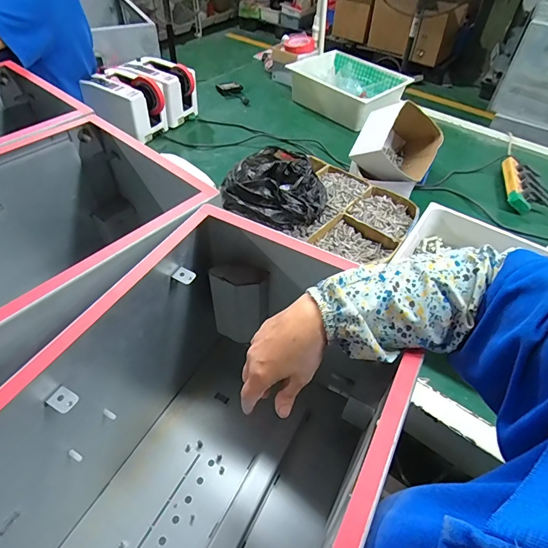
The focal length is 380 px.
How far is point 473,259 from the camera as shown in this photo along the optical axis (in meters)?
0.346

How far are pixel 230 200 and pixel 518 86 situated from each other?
1.212 meters

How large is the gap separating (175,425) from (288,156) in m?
0.588

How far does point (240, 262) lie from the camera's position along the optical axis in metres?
0.539

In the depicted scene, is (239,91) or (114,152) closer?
(114,152)

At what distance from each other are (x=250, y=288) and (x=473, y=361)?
280mm

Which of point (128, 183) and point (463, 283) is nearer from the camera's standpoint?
point (463, 283)

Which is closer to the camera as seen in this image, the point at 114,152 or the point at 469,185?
the point at 114,152

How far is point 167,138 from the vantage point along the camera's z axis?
1135 mm

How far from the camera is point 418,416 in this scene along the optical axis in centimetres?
62.7

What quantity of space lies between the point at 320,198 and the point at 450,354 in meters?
0.468

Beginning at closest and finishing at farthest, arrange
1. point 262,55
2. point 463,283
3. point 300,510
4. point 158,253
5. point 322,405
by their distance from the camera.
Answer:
point 463,283 < point 158,253 < point 300,510 < point 322,405 < point 262,55

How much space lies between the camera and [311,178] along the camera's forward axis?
81.0cm

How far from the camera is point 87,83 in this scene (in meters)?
1.027

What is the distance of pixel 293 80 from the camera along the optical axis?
129.4 centimetres

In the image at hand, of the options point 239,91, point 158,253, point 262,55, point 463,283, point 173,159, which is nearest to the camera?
point 463,283

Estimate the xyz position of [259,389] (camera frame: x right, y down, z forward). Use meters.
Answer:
(-0.014, 0.111, 0.364)

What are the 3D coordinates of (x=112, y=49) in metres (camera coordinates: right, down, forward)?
(-0.539, -0.749, 1.264)

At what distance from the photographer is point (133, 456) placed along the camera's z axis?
57.0 centimetres

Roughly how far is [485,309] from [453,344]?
0.045 metres

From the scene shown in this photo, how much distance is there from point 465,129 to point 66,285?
4.236 ft

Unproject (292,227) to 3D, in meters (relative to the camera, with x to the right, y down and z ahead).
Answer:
(0.037, -0.091, 0.738)

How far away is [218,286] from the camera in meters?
0.523
